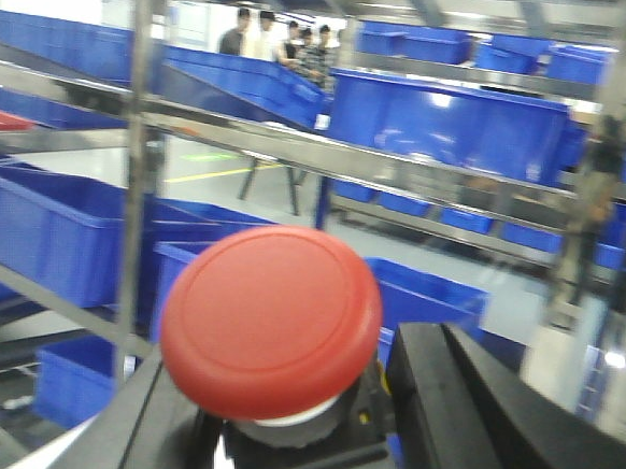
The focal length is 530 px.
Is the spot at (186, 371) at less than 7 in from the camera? Yes.
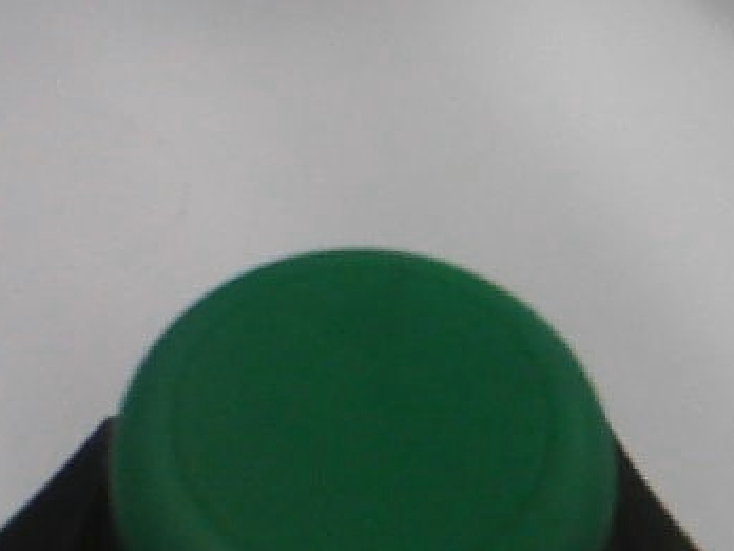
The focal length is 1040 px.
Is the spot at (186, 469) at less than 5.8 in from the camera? Yes.
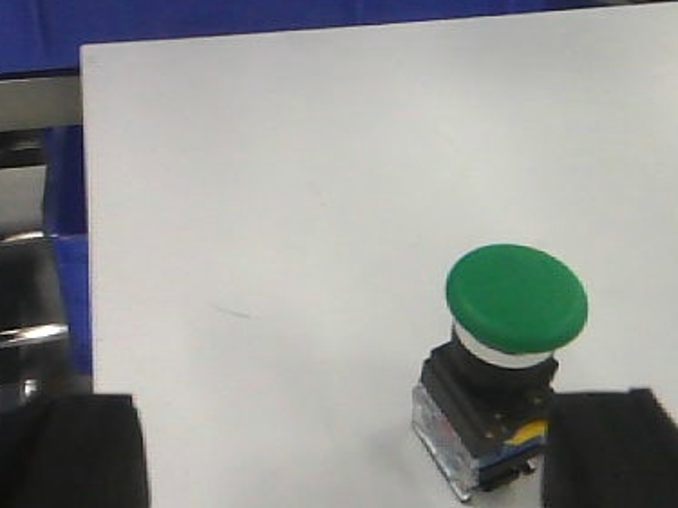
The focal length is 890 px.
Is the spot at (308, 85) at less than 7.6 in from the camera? No.
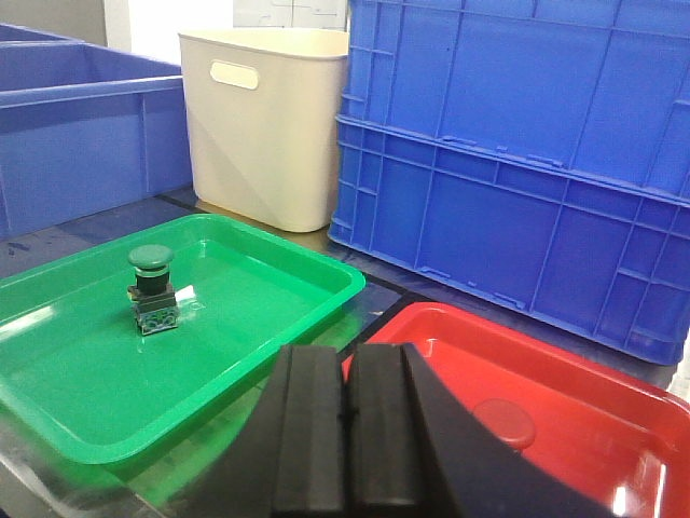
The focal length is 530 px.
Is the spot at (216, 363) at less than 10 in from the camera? No.
